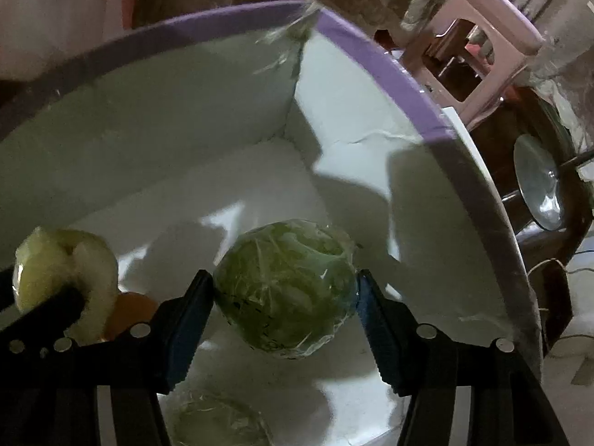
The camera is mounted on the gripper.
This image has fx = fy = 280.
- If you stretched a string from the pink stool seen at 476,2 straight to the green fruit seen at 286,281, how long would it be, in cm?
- Around 81.7 centimetres.
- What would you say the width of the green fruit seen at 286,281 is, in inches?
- Approximately 2.1 inches.
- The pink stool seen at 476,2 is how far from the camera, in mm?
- About 448 millimetres from the camera.
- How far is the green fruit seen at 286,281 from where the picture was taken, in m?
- Maybe 0.093 metres.
